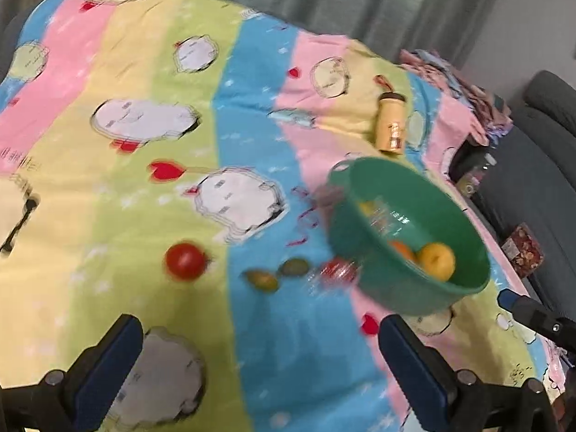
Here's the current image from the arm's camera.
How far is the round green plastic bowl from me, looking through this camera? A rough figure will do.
Roughly 228 millimetres.

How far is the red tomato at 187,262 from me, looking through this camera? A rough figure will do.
Roughly 209 millimetres.

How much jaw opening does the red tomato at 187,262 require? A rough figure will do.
Roughly 33 millimetres.

